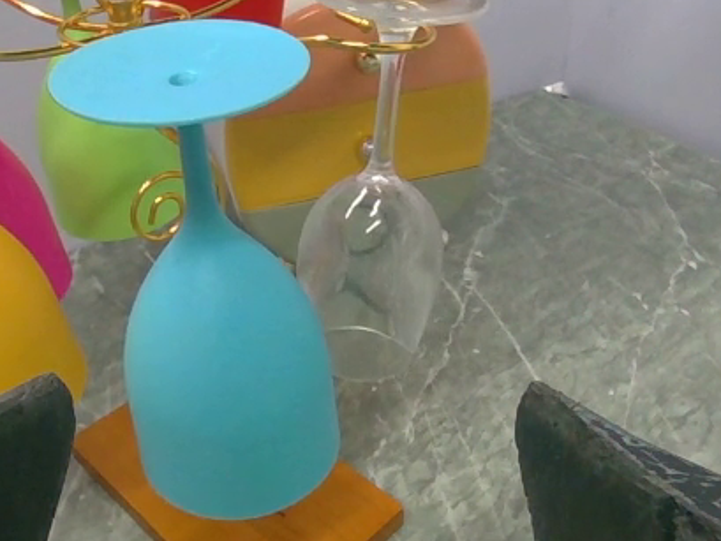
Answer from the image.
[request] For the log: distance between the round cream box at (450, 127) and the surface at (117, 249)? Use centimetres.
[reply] 35.2
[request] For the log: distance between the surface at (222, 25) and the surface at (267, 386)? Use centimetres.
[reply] 12.3
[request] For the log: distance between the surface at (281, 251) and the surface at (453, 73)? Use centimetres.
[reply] 20.5
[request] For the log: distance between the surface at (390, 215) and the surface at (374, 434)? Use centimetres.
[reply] 25.0
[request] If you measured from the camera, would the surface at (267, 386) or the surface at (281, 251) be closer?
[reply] surface at (267, 386)
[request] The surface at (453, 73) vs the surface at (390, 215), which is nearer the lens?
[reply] surface at (390, 215)
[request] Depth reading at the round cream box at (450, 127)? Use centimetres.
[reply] 65.0
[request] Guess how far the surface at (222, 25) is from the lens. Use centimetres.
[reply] 25.0
